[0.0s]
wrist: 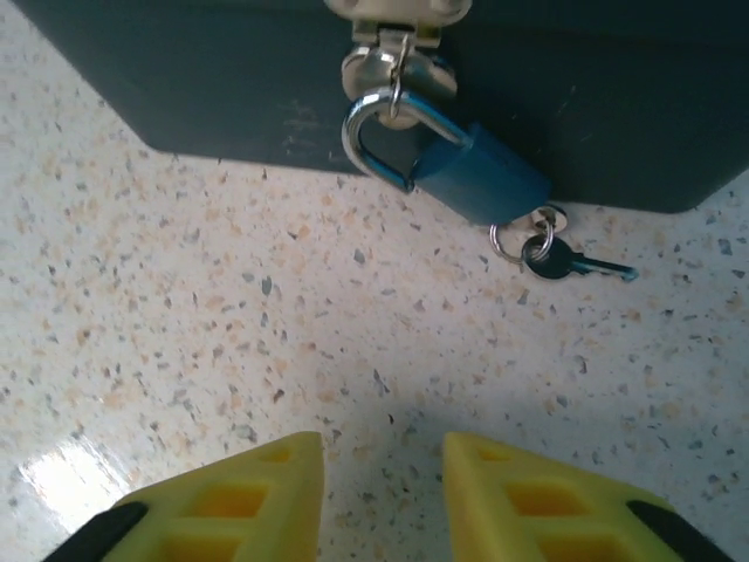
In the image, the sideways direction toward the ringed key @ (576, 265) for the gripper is right.
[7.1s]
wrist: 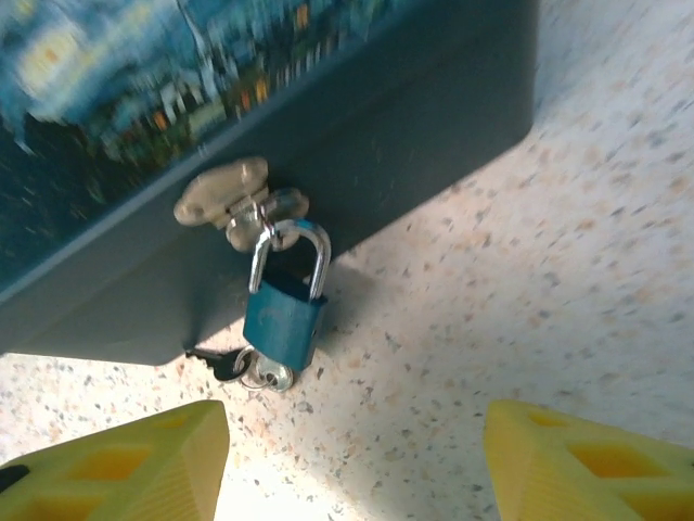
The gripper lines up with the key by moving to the left.
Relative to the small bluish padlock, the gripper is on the right.
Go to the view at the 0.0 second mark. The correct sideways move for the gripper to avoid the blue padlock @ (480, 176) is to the left.
